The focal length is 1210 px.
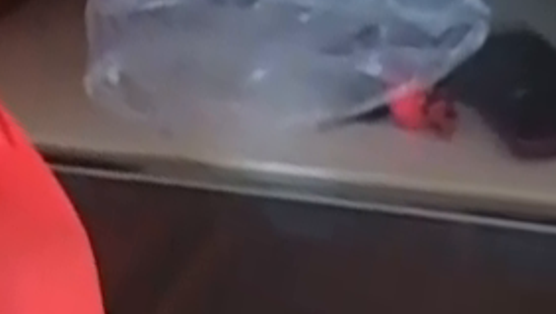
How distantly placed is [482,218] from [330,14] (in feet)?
0.52

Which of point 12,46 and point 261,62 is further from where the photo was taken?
point 12,46

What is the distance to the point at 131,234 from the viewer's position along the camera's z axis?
0.76 m

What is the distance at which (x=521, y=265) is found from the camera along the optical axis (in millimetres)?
672

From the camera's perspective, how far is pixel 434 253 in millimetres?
672

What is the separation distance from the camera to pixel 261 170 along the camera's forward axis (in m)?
0.70

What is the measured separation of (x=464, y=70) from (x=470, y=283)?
0.12 m

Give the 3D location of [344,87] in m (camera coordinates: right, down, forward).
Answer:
(0.039, -0.040, 0.710)

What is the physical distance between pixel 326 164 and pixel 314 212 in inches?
1.35

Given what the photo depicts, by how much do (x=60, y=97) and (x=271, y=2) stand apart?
311 mm

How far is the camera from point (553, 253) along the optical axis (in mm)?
645

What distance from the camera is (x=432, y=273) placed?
2.281ft

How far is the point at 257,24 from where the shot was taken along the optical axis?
739 millimetres

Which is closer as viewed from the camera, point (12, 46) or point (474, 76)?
point (474, 76)

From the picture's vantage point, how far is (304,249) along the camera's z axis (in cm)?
69.9

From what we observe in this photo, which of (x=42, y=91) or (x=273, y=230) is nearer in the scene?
(x=273, y=230)

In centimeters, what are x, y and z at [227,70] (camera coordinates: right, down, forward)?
(-3.0, -5.1, 72.3)

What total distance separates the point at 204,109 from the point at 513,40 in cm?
20.7

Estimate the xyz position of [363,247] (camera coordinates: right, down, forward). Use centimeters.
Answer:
(4.8, 5.1, 67.7)

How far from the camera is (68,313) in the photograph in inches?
15.09

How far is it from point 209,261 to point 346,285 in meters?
0.09
